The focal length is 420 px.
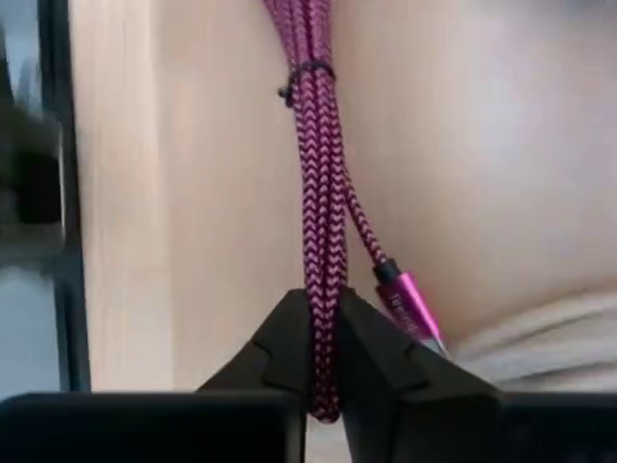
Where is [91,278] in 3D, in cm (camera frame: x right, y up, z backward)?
(-8.5, -1.8, -15.6)

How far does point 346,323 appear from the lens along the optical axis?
8.4 centimetres

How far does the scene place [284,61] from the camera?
0.13 m

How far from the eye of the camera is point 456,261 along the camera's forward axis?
114 millimetres

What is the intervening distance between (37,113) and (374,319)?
151mm

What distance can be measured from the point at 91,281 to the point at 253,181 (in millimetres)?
79

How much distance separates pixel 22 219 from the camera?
143 mm

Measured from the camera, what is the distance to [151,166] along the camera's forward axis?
14.6 cm

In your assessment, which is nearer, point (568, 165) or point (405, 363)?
point (405, 363)

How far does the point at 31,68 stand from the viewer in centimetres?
16.0

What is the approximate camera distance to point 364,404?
0.07m

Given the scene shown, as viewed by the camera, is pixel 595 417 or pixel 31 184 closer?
pixel 595 417

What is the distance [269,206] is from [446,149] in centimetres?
5.4

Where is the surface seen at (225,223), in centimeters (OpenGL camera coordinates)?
(-2.8, 0.3, -13.6)

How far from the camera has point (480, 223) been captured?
11.2cm

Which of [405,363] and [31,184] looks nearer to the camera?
[405,363]

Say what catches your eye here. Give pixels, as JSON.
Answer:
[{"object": "pink braided cable", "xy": [321, 193]}]

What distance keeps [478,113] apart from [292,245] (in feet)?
0.20
